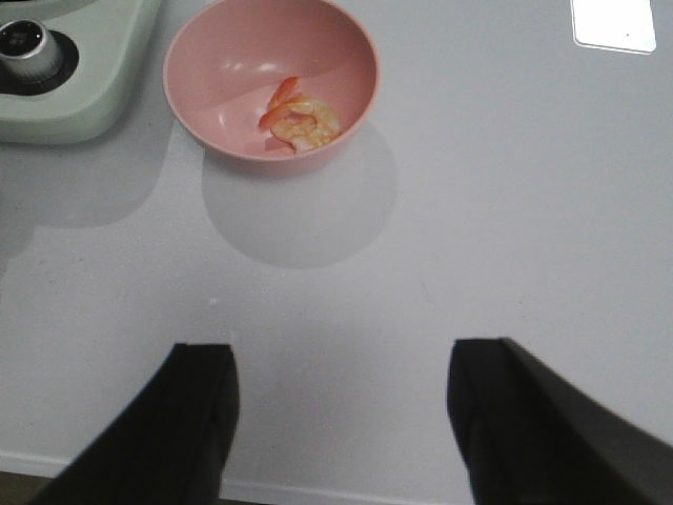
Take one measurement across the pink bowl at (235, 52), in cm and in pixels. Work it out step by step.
Actual size ≈ 12.8 cm
Edges: (164, 87), (376, 87)
Size in pixels = 376 - 164 = 212 px
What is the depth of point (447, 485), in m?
0.289
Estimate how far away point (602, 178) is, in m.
0.371
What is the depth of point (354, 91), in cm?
34.7
